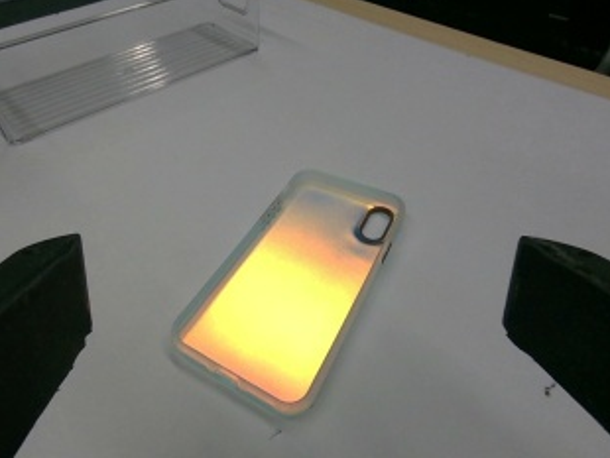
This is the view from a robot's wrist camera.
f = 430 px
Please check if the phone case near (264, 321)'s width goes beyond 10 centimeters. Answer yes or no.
No

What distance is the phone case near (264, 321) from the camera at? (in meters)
~0.216 meters

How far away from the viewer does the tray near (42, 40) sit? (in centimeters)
~30.2 centimeters

